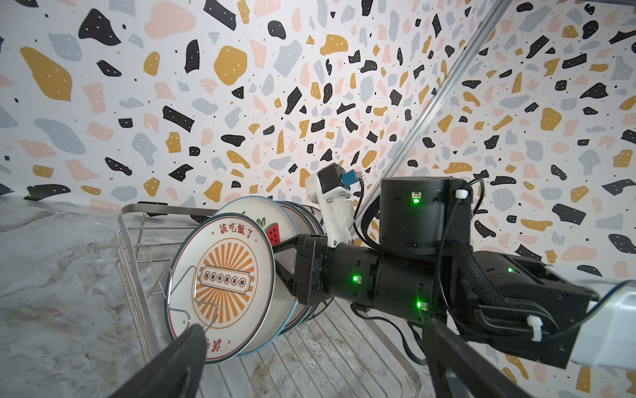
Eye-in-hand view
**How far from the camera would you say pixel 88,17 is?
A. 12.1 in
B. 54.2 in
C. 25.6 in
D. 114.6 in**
A

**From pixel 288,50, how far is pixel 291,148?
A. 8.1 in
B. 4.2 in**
A

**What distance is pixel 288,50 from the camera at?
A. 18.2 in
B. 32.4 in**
A

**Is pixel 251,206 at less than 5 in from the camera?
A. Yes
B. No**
B

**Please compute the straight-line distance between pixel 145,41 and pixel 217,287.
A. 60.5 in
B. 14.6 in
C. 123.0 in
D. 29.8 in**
B

